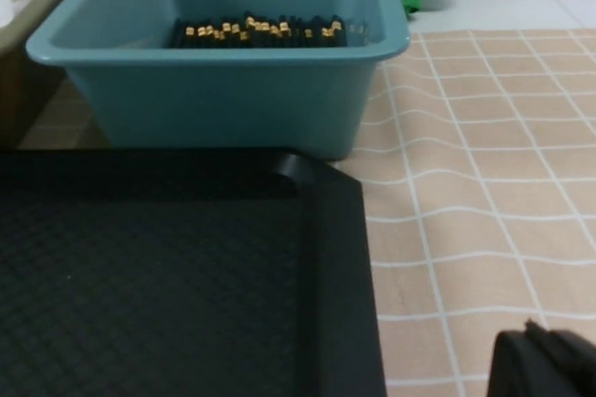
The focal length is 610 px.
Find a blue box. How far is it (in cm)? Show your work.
Position in the image: (175, 98)
Endpoints: (39, 62), (378, 62)
Size in the image = 378 - 39 = 339 px
Actual size ≈ 19.7 cm
Distance from the camera = focal length × actual size / size in the image = 610 × 19.7 / 339 = 35.4 cm
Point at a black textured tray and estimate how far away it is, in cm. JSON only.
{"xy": [124, 291], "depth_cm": 32.5}
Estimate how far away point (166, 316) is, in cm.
31.0
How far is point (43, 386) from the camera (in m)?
0.277
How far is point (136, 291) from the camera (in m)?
0.324
